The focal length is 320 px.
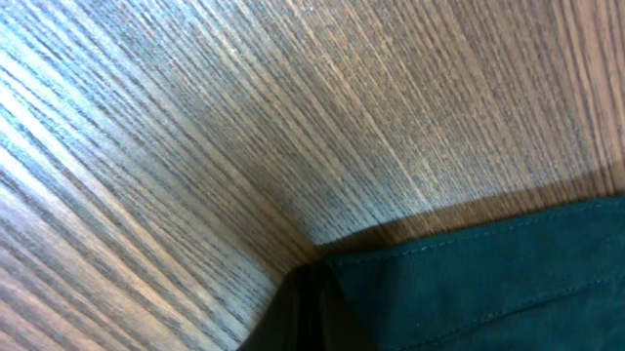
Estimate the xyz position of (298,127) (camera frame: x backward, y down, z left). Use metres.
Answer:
(-0.082, -0.013, 0.004)

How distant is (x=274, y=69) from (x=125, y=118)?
37 mm

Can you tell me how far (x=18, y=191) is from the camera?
0.075 m

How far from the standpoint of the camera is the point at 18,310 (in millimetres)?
84

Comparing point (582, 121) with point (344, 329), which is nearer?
point (344, 329)

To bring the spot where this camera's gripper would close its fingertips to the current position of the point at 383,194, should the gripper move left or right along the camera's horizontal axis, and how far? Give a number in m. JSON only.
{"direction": "right", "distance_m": 0.022}

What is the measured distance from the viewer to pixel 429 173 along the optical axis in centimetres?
9.4

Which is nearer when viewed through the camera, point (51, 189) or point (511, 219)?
point (51, 189)

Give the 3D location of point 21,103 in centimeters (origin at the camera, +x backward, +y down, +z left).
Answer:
(-6.9, -1.6, 6.4)

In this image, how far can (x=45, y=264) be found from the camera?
0.268ft

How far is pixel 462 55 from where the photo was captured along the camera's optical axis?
8.4cm

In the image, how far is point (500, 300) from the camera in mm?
110

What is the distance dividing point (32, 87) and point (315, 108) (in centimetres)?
6.3

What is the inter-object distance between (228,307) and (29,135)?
0.068 meters

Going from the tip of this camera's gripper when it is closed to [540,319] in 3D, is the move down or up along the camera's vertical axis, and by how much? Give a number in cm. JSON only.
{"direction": "down", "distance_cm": 1.9}

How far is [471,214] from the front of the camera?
4.03 inches

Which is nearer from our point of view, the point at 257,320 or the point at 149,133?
the point at 149,133

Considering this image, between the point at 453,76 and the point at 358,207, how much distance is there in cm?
4.5

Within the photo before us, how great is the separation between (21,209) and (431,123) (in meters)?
0.107

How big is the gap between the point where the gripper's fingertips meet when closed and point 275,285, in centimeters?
1.1

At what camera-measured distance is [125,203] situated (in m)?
0.080

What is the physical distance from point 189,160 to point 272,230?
3.0 centimetres

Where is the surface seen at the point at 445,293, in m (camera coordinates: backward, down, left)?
(-0.105, 0.039, -0.044)

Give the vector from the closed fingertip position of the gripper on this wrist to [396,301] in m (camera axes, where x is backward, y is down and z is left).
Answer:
(-0.008, 0.007, -0.028)

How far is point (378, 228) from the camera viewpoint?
9.7 centimetres
